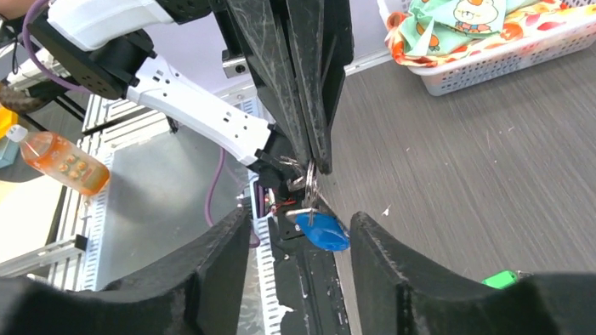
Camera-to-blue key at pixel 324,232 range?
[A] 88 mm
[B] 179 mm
[B] 179 mm
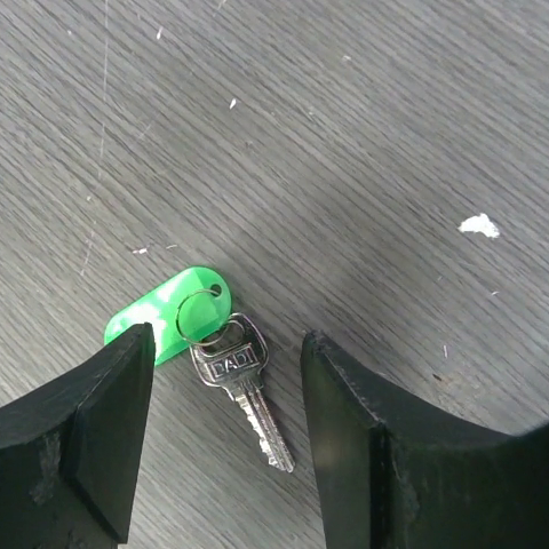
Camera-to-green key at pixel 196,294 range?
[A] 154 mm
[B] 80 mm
[A] 154 mm
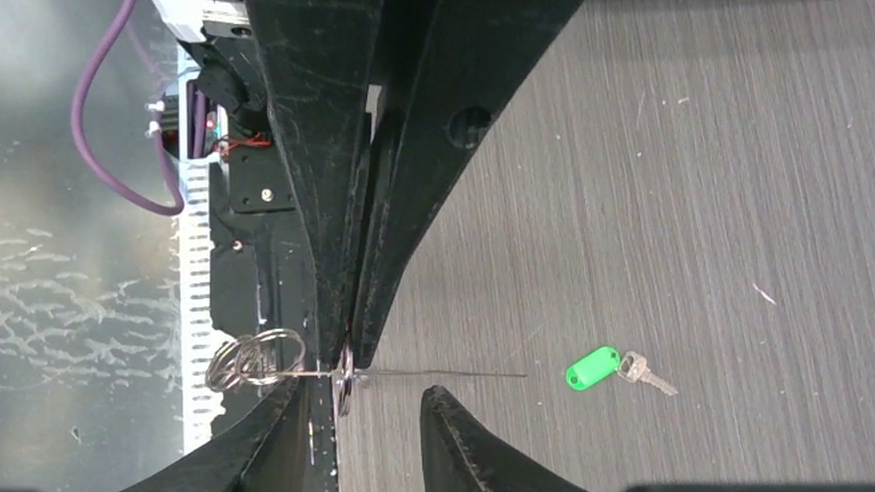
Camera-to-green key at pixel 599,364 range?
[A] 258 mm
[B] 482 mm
[B] 482 mm
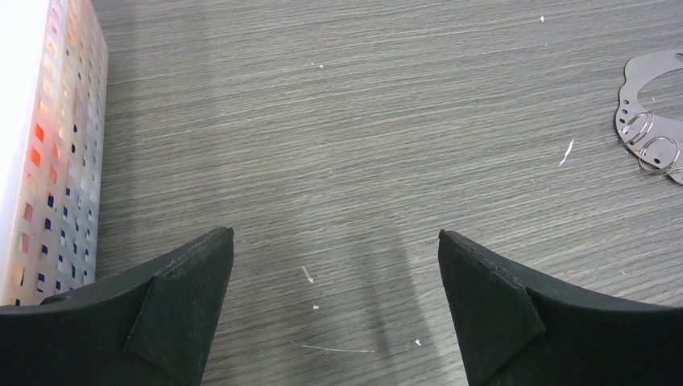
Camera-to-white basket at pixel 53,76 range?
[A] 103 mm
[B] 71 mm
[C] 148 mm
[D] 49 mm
[C] 148 mm
